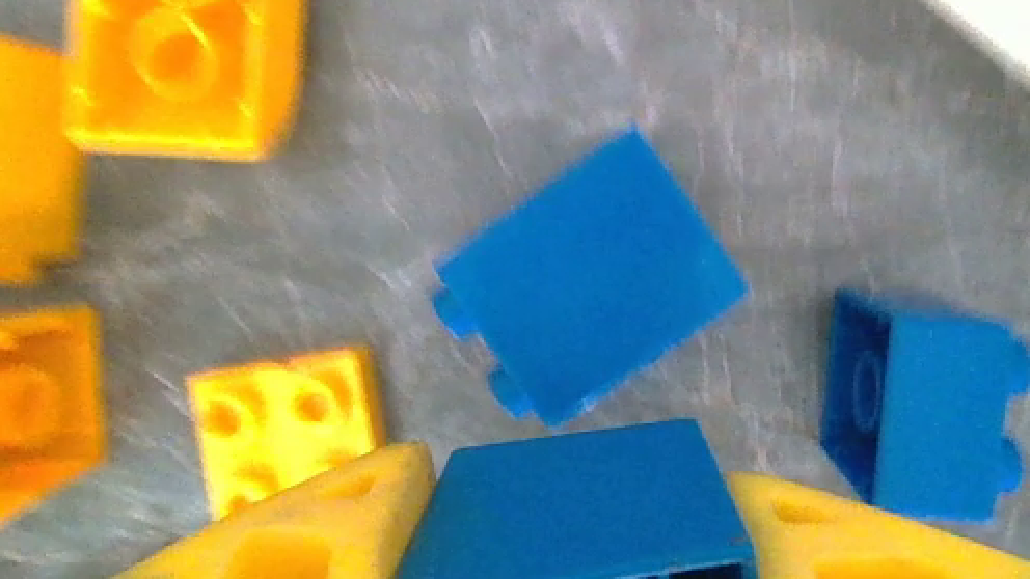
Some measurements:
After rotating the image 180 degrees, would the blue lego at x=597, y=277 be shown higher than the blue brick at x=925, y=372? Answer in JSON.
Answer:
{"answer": "no"}
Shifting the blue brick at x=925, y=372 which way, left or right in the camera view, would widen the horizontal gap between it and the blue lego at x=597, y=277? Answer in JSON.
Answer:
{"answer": "right"}
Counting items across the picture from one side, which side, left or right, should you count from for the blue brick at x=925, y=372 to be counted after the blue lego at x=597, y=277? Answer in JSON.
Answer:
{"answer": "left"}
